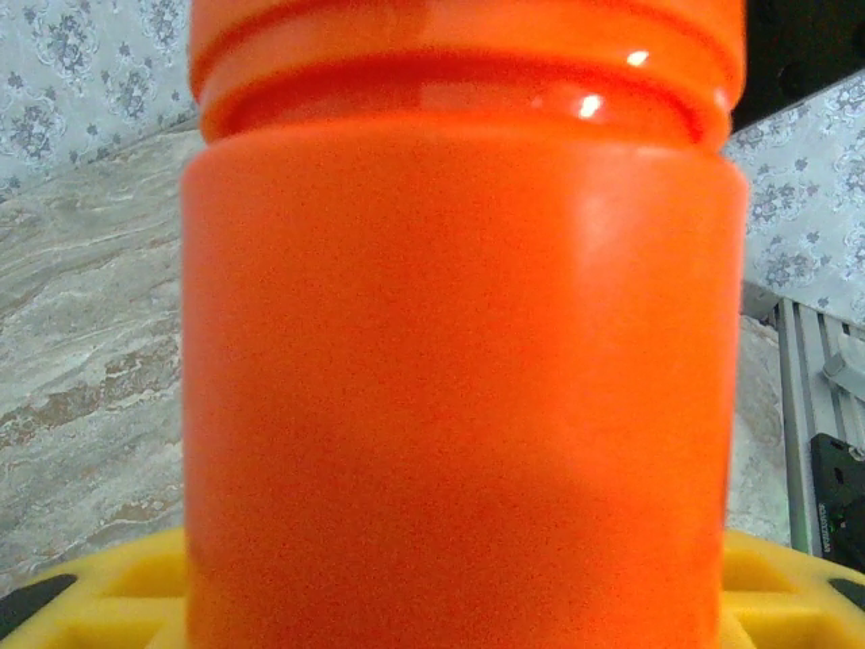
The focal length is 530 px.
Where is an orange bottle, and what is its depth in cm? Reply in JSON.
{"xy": [464, 210], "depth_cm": 4.2}
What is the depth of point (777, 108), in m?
0.105
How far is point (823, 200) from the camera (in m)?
0.556
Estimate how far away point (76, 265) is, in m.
0.430
